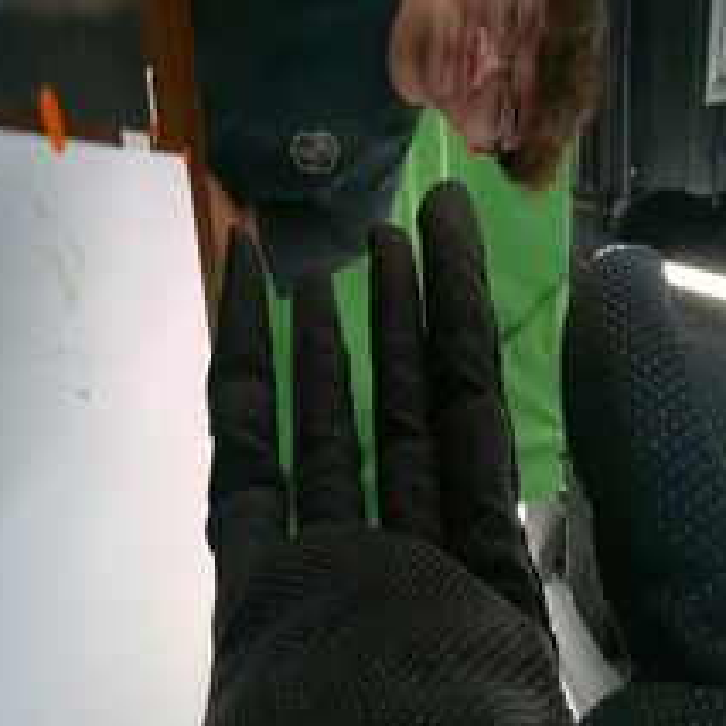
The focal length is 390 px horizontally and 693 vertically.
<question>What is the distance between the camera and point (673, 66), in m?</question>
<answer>1.66 m</answer>
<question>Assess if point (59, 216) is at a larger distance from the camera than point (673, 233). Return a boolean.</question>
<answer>False</answer>
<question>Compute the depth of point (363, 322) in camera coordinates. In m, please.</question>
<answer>1.36 m</answer>
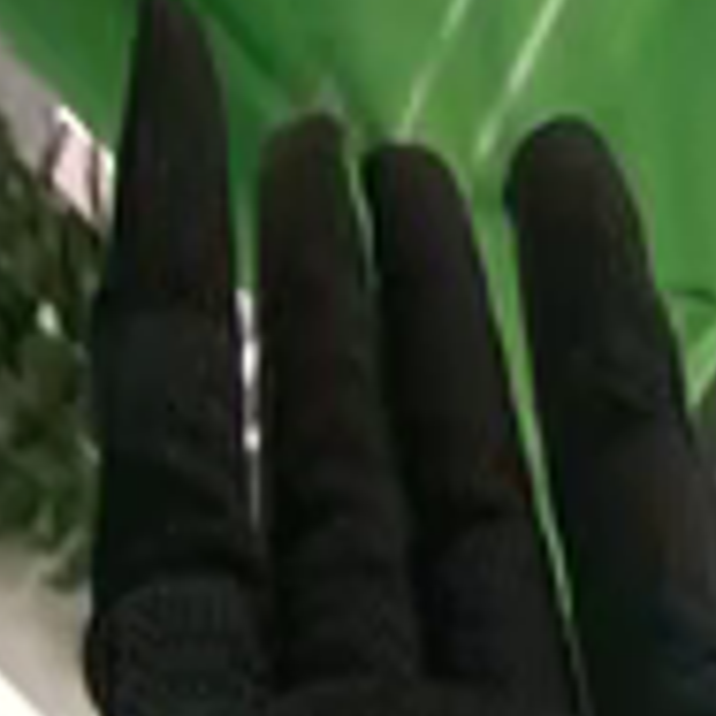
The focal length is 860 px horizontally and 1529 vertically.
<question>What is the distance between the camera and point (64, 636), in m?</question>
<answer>2.74 m</answer>
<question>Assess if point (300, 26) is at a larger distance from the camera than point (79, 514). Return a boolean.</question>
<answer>False</answer>
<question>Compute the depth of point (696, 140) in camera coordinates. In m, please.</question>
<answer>1.33 m</answer>
